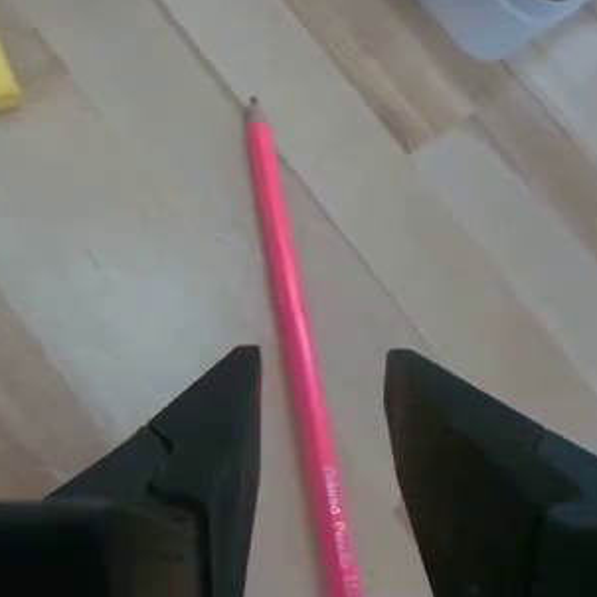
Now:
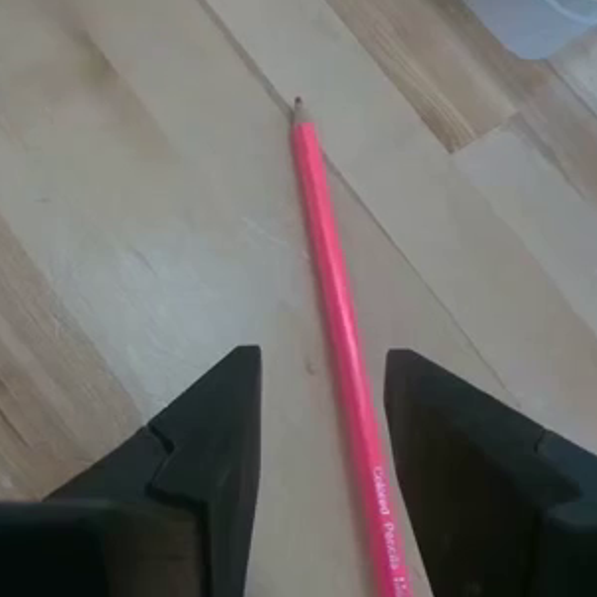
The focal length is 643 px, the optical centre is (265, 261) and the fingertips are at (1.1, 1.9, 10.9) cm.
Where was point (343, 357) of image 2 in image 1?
[295, 357]
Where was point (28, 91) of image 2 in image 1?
out of view
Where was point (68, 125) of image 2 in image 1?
[17, 126]
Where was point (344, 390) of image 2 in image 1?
[297, 390]
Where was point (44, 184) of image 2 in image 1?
out of view
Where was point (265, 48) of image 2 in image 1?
[221, 47]
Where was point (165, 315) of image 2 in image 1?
[114, 317]
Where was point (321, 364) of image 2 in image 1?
[273, 365]
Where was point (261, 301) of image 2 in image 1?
[213, 302]
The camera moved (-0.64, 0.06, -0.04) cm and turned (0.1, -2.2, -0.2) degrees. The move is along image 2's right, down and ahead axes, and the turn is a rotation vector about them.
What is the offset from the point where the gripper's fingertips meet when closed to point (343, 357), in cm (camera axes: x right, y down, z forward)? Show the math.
Match in image 1: (295, 357)
Lens distortion: small
Without the rotation = (295, 357) rotated by (-0.1, 2.2, 0.2) degrees = (319, 359)
Disparity in x = 319 - 343 = -24 px
Pixels from centre = 319 - 265 = 54 px
Depth = (focal length · move right - pixels from centre · move ahead) / disparity = (643 · (-0.64) - 54 · (-0.04)) / (-24) = (-411.52 - (-2.16)) / (-24) = -409.36 / (-24) = 17.1 cm
Right of the camera = (x - centre x) · depth / focal length = (343 - 265) · 17.1 / 643 = 2.1 cm
Down from the camera = (y - centre y) · depth / focal length = (357 - 261) · 17.1 / 643 = 2.6 cm
From the fingertips = (right, down, depth) - fingertips = (2.1, 2.6, 17.1) - (1.1, 1.9, 10.9) = (1.0, 0.7, 6.2) cm
If I closed now, would that point be between the fingertips? no
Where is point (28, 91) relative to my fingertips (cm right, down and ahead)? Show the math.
Match in image 1: out of view, so can't triangulate
Estimated depth ≈ 18.1 cm
Right of the camera = (x - centre x) · depth / focal length = (28 - 265) · 18.1 / 643 = -6.7 cm
Down from the camera = (y - centre y) · depth / focal length = (91 - 261) · 18.1 / 643 = -4.8 cm
From the fingertips = (right, down, depth) - fingertips = (-6.7, -4.8, 18.1) - (1.1, 1.9, 10.9) = (-7.8, -6.7, 7.2) cm
If I closed now, would that point be between the fingertips? no
